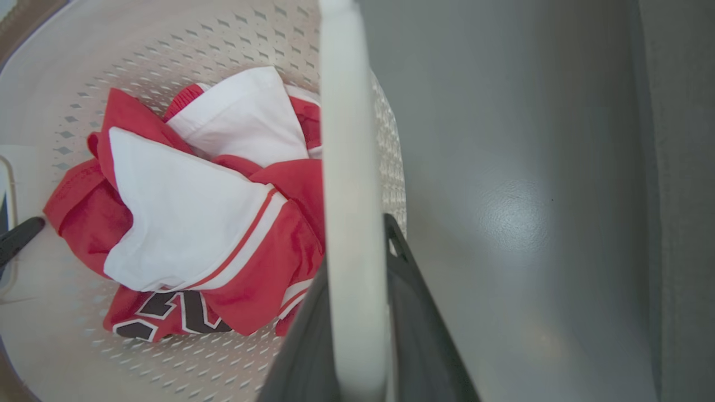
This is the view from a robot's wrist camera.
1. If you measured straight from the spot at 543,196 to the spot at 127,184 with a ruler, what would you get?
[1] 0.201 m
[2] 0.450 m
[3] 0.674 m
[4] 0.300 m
4
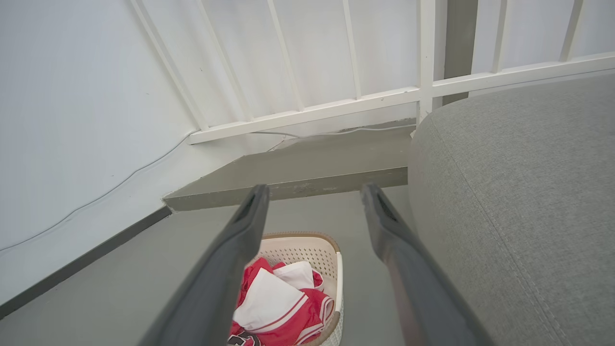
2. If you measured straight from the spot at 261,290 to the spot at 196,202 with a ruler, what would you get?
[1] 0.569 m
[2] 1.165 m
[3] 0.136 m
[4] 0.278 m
1
